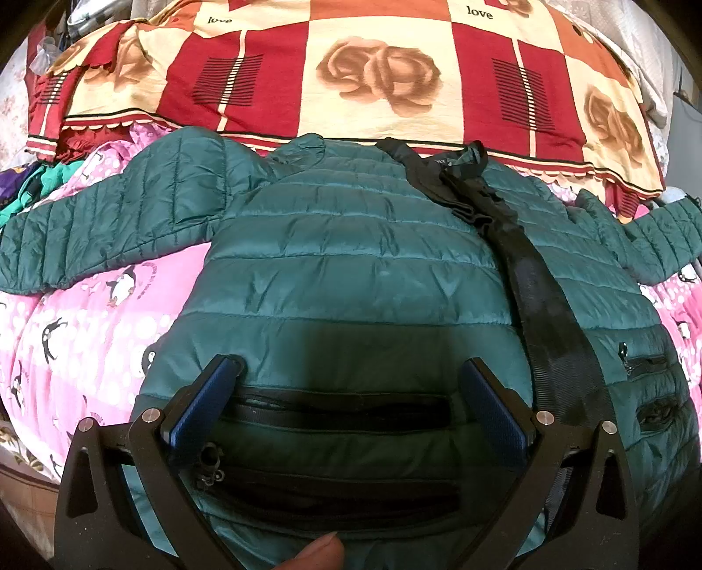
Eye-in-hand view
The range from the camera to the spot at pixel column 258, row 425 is 10.0 cm.
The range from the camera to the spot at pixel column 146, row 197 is 20.3 cm.
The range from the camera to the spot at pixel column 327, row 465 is 9.0 cm.
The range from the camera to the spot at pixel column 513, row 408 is 6.8 cm.
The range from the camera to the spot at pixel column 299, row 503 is 7.9 cm.
